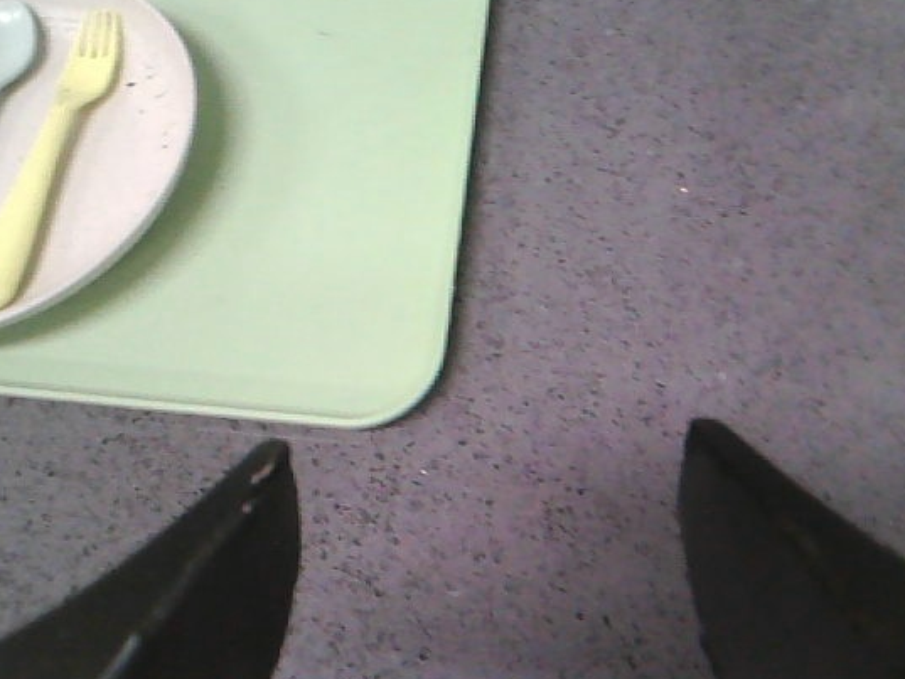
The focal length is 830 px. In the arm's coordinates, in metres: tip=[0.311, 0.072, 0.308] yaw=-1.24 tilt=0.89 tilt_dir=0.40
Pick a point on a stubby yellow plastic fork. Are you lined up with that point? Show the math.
Stubby yellow plastic fork: pixel (4, 260)
Where the gripper would land if lowered vertically: (552, 647)
Error right in the image ~ -0.220 m
Error up in the image ~ 0.151 m
Image right, in the arm's axes = (cos(yaw), sin(yaw)) = (cos(-1.24), sin(-1.24)) = (0.325, -0.946)
Image up, in the arm's axes = (-sin(yaw), cos(yaw)) = (0.946, 0.325)
Move = error right * image right + error up * image up = -0.220 * (0.325, -0.946) + 0.151 * (0.946, 0.325) = (0.071, 0.257) m
Target = tip + move = (0.311, 0.072) + (0.071, 0.257) = (0.382, 0.329) m
Length of the move = sqrt(0.071**2 + 0.257**2) = 0.267 m
Lined up (within 0.02 m)? 0.267 >= 0.02, so no
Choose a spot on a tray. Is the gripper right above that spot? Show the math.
Tray: pixel (285, 292)
Where the gripper would land if lowered vertically: (552, 647)
Error right in the image ~ -0.103 m
Error up in the image ~ 0.137 m
Image right, in the arm's axes = (cos(yaw), sin(yaw)) = (cos(-1.24), sin(-1.24)) = (0.325, -0.946)
Image up, in the arm's axes = (-sin(yaw), cos(yaw)) = (0.946, 0.325)
Move = error right * image right + error up * image up = -0.103 * (0.325, -0.946) + 0.137 * (0.946, 0.325) = (0.096, 0.142) m
Target = tip + move = (0.311, 0.072) + (0.096, 0.142) = (0.407, 0.214) m
Length of the move = sqrt(0.096**2 + 0.142**2) = 0.171 m
Lined up (within 0.02 m)? 0.171 >= 0.02, so no
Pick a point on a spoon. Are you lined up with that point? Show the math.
Spoon: pixel (7, 41)
Where the gripper would land if lowered vertically: (552, 647)
Error right in the image ~ -0.247 m
Error up in the image ~ 0.270 m
Image right, in the arm's axes = (cos(yaw), sin(yaw)) = (cos(-1.24), sin(-1.24)) = (0.325, -0.946)
Image up, in the arm's axes = (-sin(yaw), cos(yaw)) = (0.946, 0.325)
Move = error right * image right + error up * image up = -0.247 * (0.325, -0.946) + 0.270 * (0.946, 0.325) = (0.175, 0.321) m
Target = tip + move = (0.311, 0.072) + (0.175, 0.321) = (0.486, 0.393) m
Length of the move = sqrt(0.175**2 + 0.321**2) = 0.366 m
Lined up (within 0.02 m)? 0.366 >= 0.02, so no
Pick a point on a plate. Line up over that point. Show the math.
Plate: pixel (123, 165)
Where the gripper would land if lowered vertically: (552, 647)
Error right in the image ~ -0.181 m
Error up in the image ~ 0.202 m
Image right, in the arm's axes = (cos(yaw), sin(yaw)) = (cos(-1.24), sin(-1.24)) = (0.325, -0.946)
Image up, in the arm's axes = (-sin(yaw), cos(yaw)) = (0.946, 0.325)
Move = error right * image right + error up * image up = -0.181 * (0.325, -0.946) + 0.202 * (0.946, 0.325) = (0.132, 0.237) m
Target = tip + move = (0.311, 0.072) + (0.132, 0.237) = (0.443, 0.309) m
Length of the move = sqrt(0.132**2 + 0.237**2) = 0.271 m
Lined up to begin with (within 0.02 m)? 0.271 >= 0.02, so no
